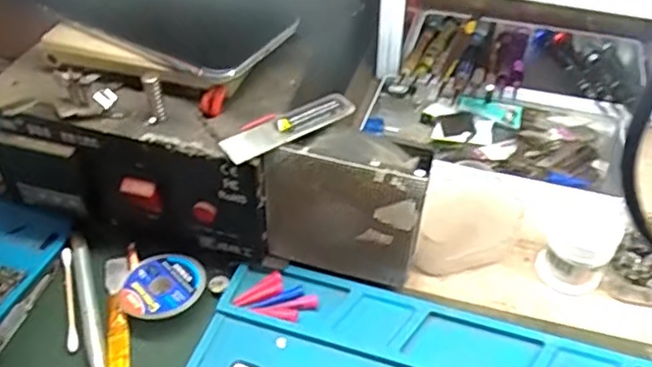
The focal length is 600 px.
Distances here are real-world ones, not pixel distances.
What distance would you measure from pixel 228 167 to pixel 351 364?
115 millimetres

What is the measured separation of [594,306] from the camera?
329 mm

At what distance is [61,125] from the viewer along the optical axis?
0.994 ft

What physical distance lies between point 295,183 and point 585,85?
0.27 m

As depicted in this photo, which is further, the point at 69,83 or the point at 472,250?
the point at 472,250

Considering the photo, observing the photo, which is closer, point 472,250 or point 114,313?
point 114,313

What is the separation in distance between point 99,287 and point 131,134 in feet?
0.30

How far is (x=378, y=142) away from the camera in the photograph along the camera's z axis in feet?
0.97

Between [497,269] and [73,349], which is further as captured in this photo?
[497,269]

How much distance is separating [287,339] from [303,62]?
153 millimetres

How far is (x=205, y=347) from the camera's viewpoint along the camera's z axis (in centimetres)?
30.4

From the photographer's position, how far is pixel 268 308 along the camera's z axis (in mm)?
321

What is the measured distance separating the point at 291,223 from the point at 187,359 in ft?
0.28

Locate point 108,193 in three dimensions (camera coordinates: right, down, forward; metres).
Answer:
(-0.118, 0.006, 0.325)

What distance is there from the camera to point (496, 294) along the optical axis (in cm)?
33.8

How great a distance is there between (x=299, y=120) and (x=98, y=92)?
10.1 cm

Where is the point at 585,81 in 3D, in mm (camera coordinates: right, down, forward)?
(192, -75, 449)

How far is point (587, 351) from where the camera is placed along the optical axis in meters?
0.30

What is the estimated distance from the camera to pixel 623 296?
334 millimetres

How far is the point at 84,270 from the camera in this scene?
33.5 centimetres

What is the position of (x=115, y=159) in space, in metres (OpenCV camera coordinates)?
(-0.106, -0.012, 0.303)
